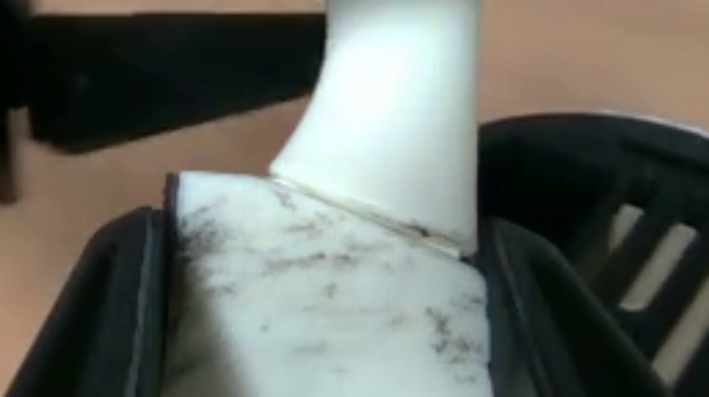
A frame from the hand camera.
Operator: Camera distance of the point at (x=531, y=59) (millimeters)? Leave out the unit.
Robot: 631
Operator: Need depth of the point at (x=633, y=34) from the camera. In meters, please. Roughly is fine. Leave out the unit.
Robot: 0.63
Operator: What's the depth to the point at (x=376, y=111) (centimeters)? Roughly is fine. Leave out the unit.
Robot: 13
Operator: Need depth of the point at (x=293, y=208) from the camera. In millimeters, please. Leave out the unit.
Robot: 123
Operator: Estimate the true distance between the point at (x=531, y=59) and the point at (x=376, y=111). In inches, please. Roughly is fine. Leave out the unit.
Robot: 21
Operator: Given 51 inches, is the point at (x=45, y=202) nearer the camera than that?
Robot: Yes.
